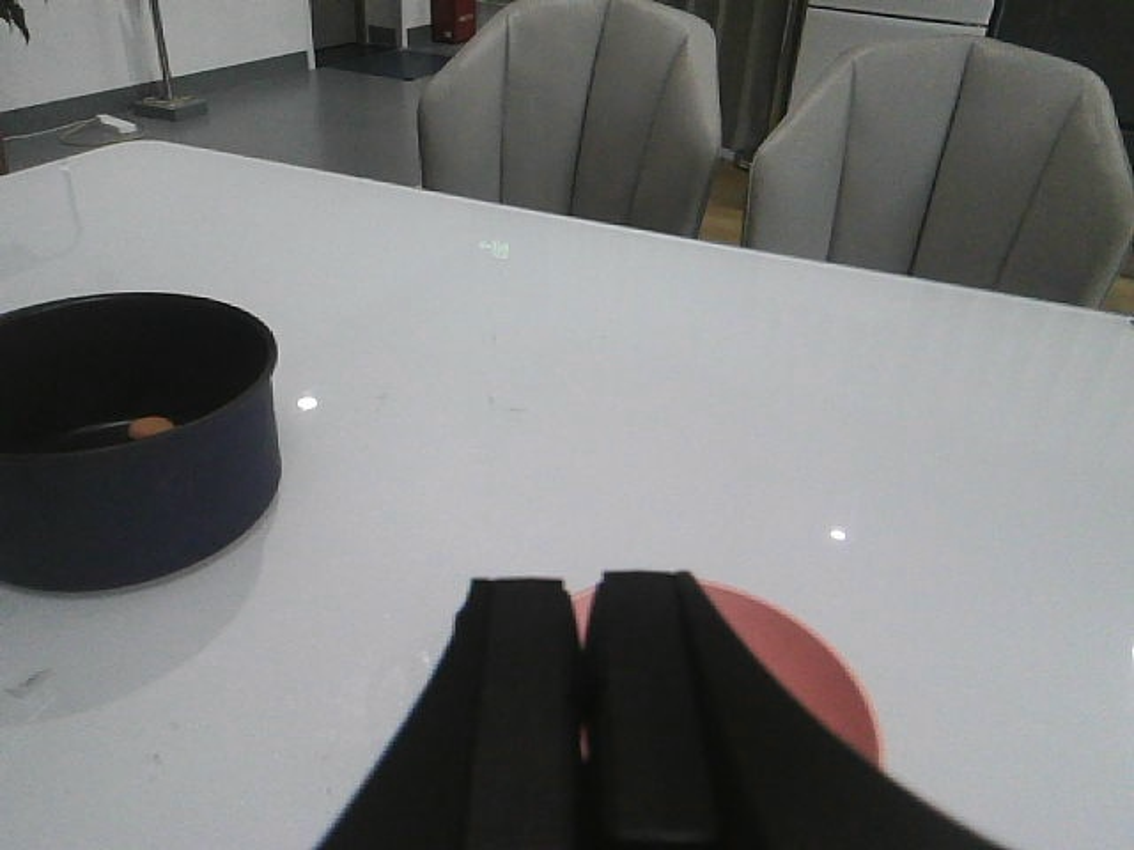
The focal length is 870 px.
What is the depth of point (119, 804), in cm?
33.0
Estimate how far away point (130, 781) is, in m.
0.339
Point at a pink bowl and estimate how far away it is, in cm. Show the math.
Location: (801, 659)
Opposite edges: (727, 586), (880, 739)
Apparent size = √((880 - 727)² + (739 - 586)²) = 216 px
Real size ≈ 8.1 cm
Depth = focal length × real size / apparent size = 870 × 8.1 / 216 = 32.6 cm
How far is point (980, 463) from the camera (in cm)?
57.1
